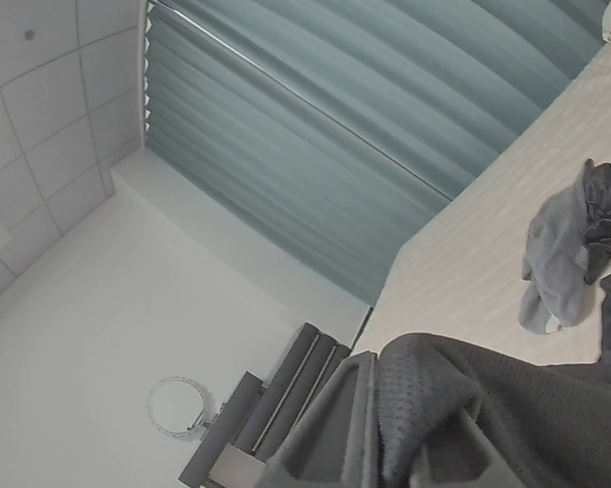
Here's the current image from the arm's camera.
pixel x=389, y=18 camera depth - 1.3m.
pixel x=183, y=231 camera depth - 3.1m.
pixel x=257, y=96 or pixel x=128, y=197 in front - Pixel x=257, y=96.
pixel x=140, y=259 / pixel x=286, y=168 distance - 1.8m.
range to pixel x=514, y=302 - 0.6m.
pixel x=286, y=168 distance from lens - 2.4m.
